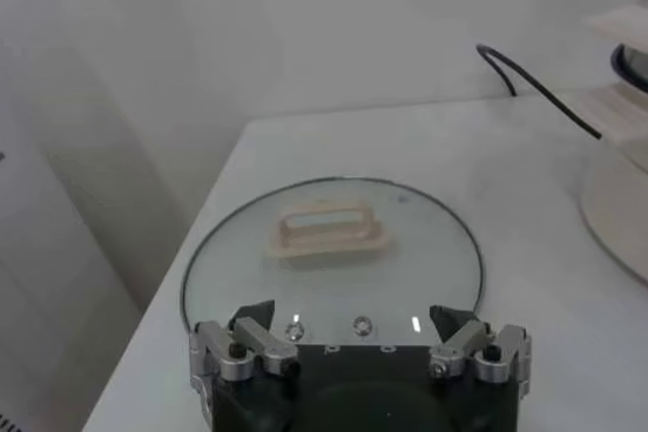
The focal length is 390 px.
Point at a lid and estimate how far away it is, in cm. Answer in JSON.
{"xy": [352, 249], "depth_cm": 34.2}
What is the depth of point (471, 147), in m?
0.527
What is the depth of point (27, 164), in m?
0.549
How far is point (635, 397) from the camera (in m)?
0.251
